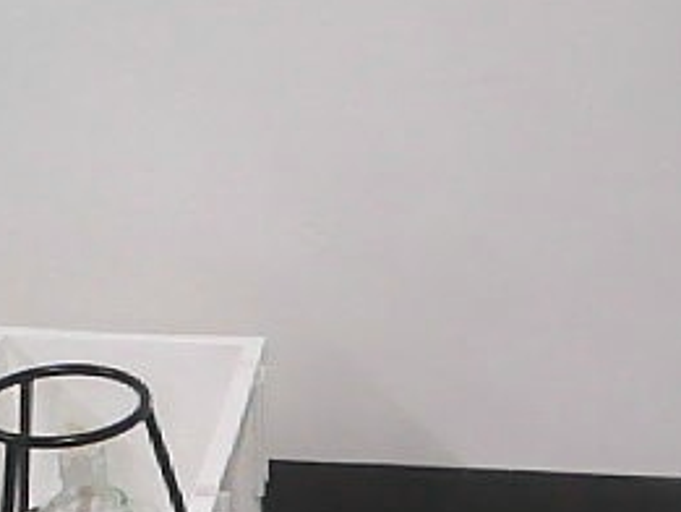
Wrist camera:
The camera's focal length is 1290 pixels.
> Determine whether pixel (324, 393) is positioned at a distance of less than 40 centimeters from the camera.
No.
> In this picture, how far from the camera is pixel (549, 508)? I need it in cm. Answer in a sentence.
Pixel (549, 508) lies at roughly 77 centimeters from the camera.
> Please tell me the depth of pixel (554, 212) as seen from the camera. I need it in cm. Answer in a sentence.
Looking through the camera, pixel (554, 212) is about 75 centimeters away.
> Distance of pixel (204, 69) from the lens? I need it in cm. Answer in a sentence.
Pixel (204, 69) appears at a camera distance of 74 centimeters.
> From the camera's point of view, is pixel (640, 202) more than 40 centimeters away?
Yes.
